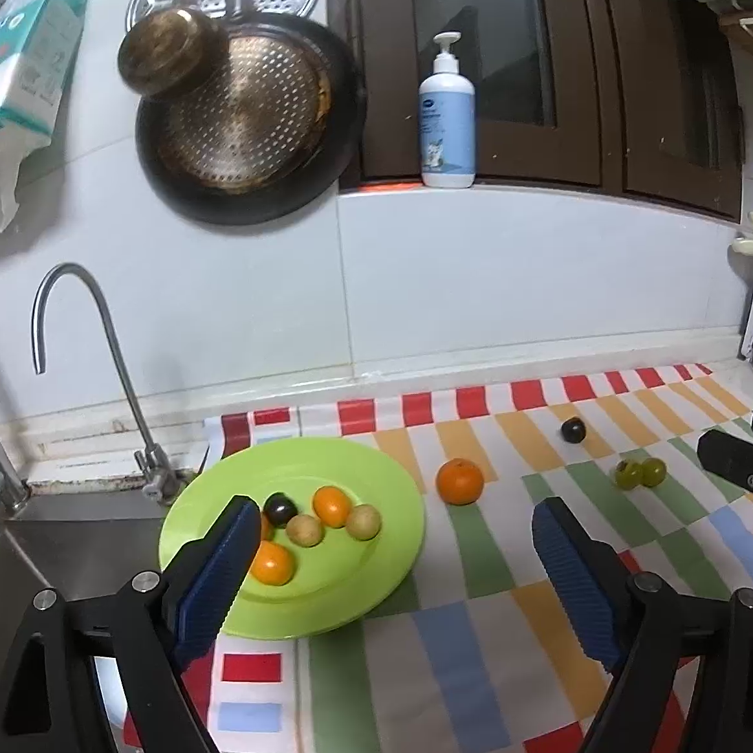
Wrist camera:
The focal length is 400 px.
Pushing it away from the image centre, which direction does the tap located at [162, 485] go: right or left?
Left.
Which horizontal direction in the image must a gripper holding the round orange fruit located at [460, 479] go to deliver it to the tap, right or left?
Left.
